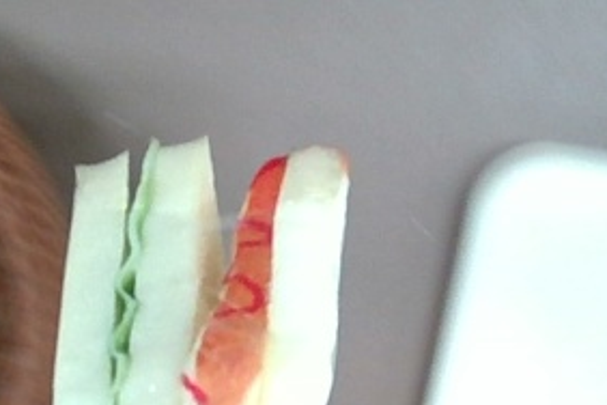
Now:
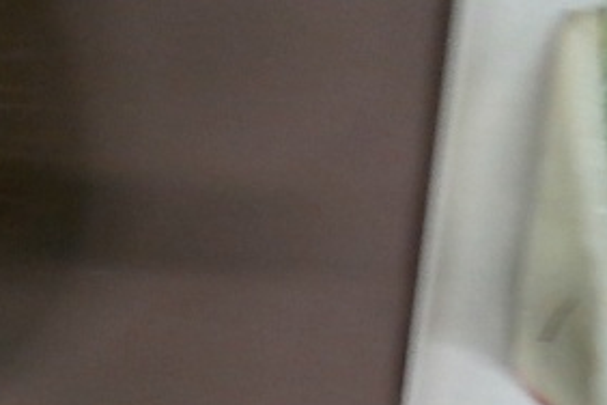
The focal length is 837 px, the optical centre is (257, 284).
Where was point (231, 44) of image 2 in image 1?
hidden
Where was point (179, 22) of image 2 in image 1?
hidden
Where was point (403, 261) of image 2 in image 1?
out of view
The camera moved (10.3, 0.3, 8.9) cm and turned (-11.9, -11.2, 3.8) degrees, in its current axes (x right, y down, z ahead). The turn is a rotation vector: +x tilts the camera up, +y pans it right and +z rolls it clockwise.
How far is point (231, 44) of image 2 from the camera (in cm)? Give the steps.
Match in image 1: hidden, so can't triangulate
Depth ~ 29.8 cm
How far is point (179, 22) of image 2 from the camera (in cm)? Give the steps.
Match in image 1: hidden, so can't triangulate
Depth ~ 29.7 cm
